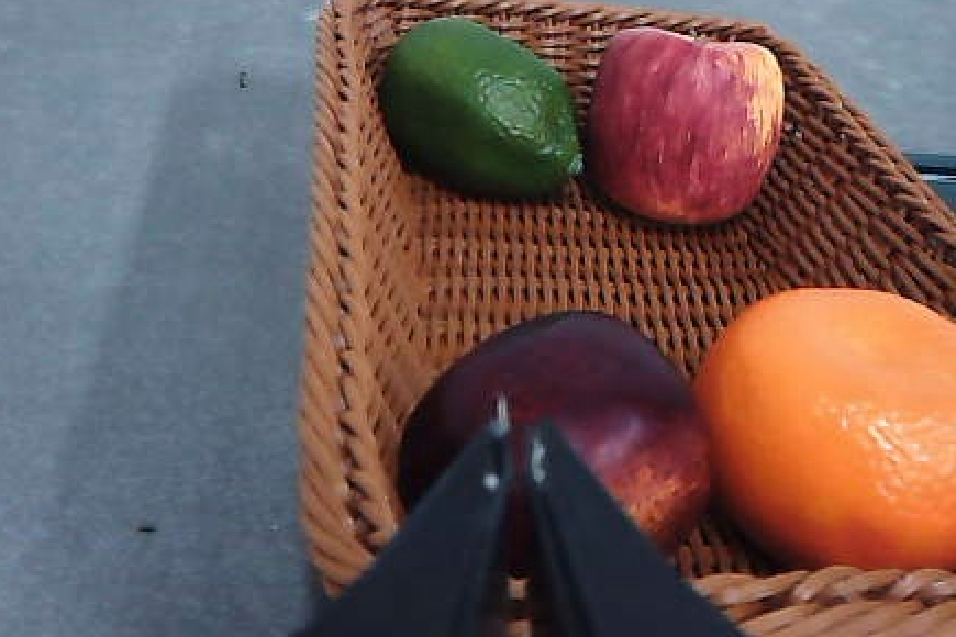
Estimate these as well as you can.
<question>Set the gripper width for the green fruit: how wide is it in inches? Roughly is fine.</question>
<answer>3 in</answer>
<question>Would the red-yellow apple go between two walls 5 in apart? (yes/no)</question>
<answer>yes</answer>
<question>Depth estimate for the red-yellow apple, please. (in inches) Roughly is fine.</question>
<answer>13 in</answer>
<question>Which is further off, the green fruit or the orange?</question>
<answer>the green fruit</answer>
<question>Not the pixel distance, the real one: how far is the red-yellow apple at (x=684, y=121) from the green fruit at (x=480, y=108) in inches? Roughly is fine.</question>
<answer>3 in</answer>
